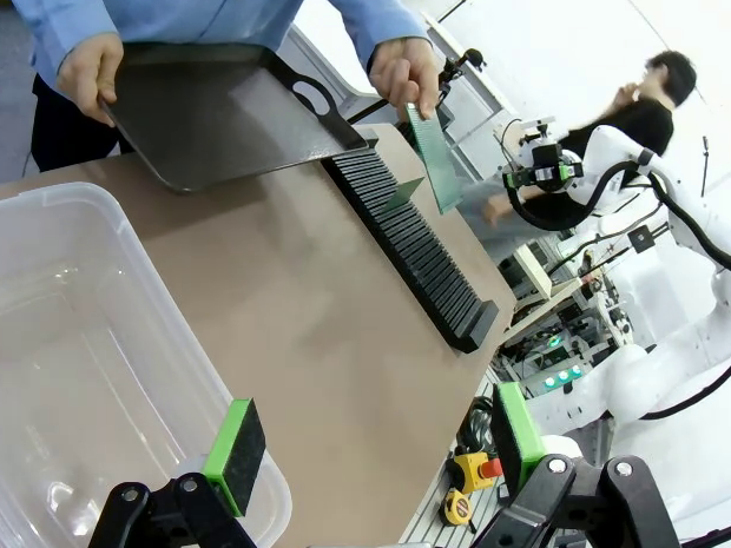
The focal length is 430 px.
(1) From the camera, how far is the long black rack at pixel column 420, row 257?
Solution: The distance between the lens and the long black rack at pixel column 420, row 257 is 80.9 centimeters.
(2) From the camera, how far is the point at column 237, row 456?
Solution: The distance between the lens and the point at column 237, row 456 is 11.1 centimeters.
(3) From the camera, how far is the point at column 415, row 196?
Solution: The distance between the lens and the point at column 415, row 196 is 96.8 centimeters.
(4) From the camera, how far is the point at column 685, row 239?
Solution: The distance between the lens and the point at column 685, row 239 is 70.0 centimeters.
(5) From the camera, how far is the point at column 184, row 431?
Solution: The distance between the lens and the point at column 184, row 431 is 35.7 centimeters.
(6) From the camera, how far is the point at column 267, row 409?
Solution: The distance between the lens and the point at column 267, row 409 is 44.4 centimeters.
